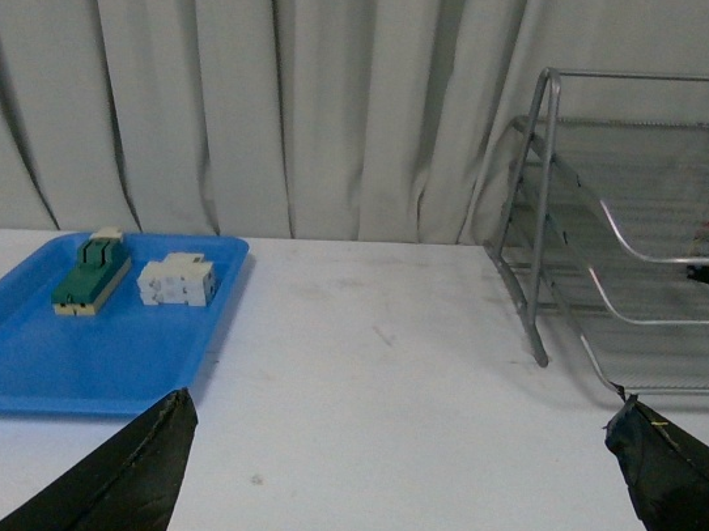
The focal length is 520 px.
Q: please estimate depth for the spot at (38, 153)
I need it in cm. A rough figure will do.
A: Looks like 70 cm.
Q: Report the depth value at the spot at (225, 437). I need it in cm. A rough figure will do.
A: Approximately 43 cm.
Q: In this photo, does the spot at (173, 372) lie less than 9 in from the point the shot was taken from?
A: no
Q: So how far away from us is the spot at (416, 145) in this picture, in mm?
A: 679 mm or so.
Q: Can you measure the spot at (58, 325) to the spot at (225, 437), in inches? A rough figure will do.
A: They're about 10 in apart.
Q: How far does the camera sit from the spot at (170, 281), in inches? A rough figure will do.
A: Looks like 23 in.
